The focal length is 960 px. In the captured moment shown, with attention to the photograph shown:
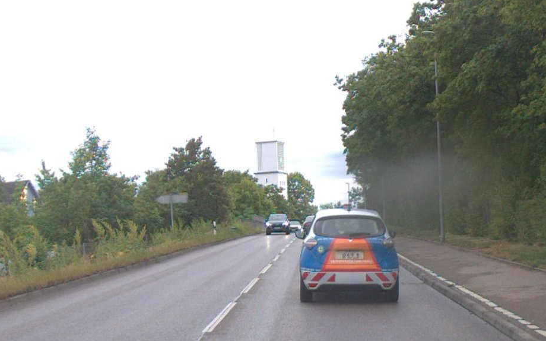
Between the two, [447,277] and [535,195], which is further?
[535,195]

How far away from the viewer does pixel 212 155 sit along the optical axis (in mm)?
65800

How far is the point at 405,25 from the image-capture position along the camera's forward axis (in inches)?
2113

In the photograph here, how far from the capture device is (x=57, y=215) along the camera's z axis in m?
53.2

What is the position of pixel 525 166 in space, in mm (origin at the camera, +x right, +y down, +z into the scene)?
(9005, -126, 33658)

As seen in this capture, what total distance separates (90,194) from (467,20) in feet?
94.9

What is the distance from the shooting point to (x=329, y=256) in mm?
15188

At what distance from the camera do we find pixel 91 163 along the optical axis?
5620 centimetres

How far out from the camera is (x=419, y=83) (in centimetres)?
4901

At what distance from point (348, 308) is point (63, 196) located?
134 feet

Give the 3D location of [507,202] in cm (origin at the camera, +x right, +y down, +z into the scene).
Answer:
(789, 102, 3174)

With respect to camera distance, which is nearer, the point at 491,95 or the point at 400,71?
the point at 491,95

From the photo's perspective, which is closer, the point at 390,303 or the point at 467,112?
the point at 390,303

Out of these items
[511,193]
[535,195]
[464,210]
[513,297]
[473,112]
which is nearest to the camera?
[513,297]

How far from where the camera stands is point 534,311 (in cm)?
1298

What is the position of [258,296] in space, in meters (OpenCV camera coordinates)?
(-0.26, 2.17, 17.25)

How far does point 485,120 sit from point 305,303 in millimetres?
24378

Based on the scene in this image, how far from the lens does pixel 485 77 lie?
96.0ft

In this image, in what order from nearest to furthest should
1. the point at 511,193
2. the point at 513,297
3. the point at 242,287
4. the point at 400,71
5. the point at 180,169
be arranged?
the point at 513,297 < the point at 242,287 < the point at 511,193 < the point at 400,71 < the point at 180,169

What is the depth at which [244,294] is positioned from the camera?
59.1 feet

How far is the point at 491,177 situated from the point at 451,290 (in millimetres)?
21801

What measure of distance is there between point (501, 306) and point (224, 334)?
14.2 feet

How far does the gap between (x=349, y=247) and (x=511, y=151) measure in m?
21.5
